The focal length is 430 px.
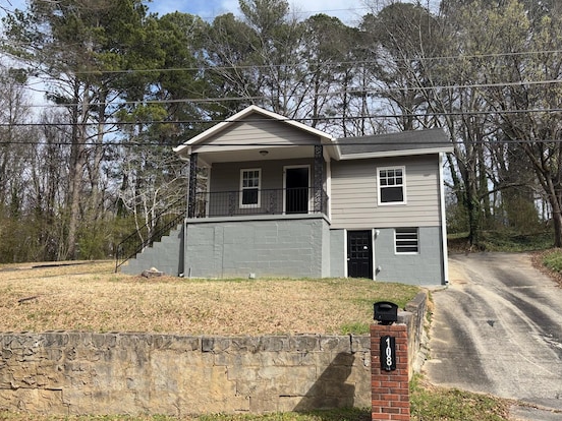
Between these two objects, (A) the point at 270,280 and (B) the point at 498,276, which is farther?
(B) the point at 498,276

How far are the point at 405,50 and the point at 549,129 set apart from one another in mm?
9742

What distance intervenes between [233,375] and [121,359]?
1.36 metres

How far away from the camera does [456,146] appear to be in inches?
955

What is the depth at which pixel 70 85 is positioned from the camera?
70.2 feet

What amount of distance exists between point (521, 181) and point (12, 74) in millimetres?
23596

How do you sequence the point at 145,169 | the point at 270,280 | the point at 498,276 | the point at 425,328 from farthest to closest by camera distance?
the point at 145,169 > the point at 498,276 > the point at 270,280 > the point at 425,328

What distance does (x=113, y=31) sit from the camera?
2251 centimetres

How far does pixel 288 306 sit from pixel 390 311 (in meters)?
3.58

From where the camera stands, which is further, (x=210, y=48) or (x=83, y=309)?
(x=210, y=48)

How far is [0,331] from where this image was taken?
5.82 metres

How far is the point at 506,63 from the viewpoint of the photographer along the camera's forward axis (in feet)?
55.8

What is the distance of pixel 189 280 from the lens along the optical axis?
12.4 meters

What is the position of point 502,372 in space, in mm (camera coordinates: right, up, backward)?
(3343, -2450, -6416)

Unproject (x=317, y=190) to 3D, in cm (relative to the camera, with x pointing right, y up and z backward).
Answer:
(115, 63, -1365)

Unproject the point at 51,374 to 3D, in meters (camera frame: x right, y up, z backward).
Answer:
(-2.76, -1.98, -5.22)

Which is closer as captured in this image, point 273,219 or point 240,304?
point 240,304

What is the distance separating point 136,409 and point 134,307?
2582mm

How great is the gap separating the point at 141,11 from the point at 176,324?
22.8 metres

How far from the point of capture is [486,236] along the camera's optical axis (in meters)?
22.4

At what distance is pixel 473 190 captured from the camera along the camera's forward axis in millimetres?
23590

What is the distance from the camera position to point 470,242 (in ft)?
71.2

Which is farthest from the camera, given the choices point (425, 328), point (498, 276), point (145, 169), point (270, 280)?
point (145, 169)
